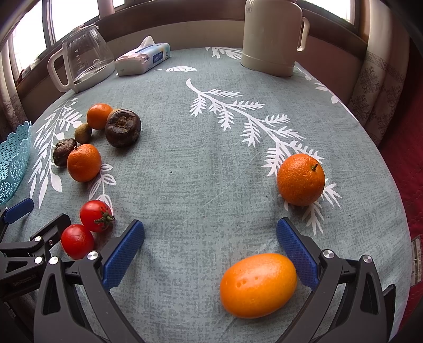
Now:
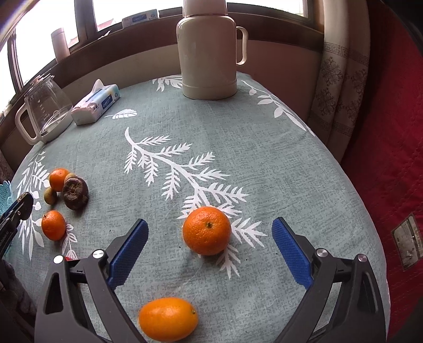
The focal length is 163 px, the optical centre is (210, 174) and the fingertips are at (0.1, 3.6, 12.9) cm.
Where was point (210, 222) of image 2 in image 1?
[314, 166]
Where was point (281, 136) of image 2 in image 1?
[340, 119]
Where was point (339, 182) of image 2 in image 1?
[385, 169]
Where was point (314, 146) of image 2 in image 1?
[365, 135]
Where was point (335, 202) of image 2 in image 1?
[384, 184]
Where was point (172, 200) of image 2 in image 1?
[255, 148]
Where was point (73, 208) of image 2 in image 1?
[117, 144]
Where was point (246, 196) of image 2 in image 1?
[322, 159]
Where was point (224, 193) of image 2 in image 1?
[304, 151]
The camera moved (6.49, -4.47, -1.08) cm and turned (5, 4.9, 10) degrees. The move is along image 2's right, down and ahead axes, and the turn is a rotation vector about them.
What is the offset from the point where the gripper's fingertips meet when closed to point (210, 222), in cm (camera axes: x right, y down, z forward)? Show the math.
Match in image 1: (314, 166)
Lens distortion: too large to triangulate
Depth ≈ 11.8 cm
Right of the camera = (x - centre x) * depth / focal length = (210 - 210) * 11.8 / 163 = 0.0 cm
Down from the camera = (y - centre y) * depth / focal length = (222 - 174) * 11.8 / 163 = 3.5 cm
From the fingertips = (right, down, depth) - fingertips = (0.0, 3.5, 11.8) - (0.1, 3.6, 12.9) = (-0.1, -0.1, -1.1) cm
Would closing now pinch that exact spot? yes
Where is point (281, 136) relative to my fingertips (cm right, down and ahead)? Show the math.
Match in image 1: (340, 119)
Lens distortion: too large to triangulate
Depth ≈ 21.7 cm
Right of the camera ≈ 10.4 cm
Down from the camera ≈ -5.5 cm
From the fingertips = (right, down, depth) - fingertips = (10.4, -5.5, 21.7) - (0.1, 3.6, 12.9) = (10.3, -9.1, 8.8) cm
Would closing now pinch that exact spot? no
